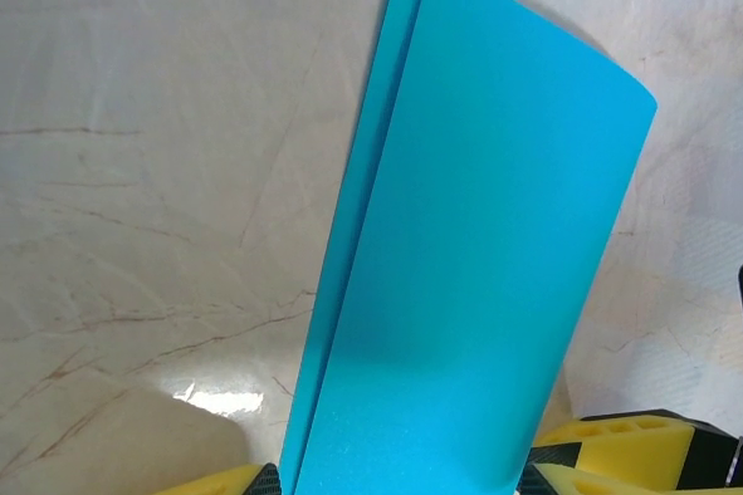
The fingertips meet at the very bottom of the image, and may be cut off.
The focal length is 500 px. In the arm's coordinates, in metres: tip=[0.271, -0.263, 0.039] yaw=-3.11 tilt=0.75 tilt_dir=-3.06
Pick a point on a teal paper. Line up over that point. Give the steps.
Teal paper: at (518, 131)
Spot straight below the gripper: (335, 439)
Error right in the picture ≈ 0.052 m
Error up in the picture ≈ 0.060 m
Picture right, in the arm's axes = (cos(yaw), sin(yaw)) = (cos(-3.11), sin(-3.11)) = (-1.000, -0.032)
Picture up, in the arm's axes = (-sin(yaw), cos(yaw)) = (0.032, -1.000)
Move = error right × picture right + error up × picture up = 0.052 × (-1.000, -0.032) + 0.060 × (0.032, -1.000) = (-0.050, -0.062) m
Target = tip + move = (0.271, -0.263) + (-0.050, -0.062) = (0.221, -0.325) m
Distance to move = √((-0.050)² + (-0.062)²) = 0.080 m
Already lined up (within 0.02 m)? 0.080 ≥ 0.02, so no
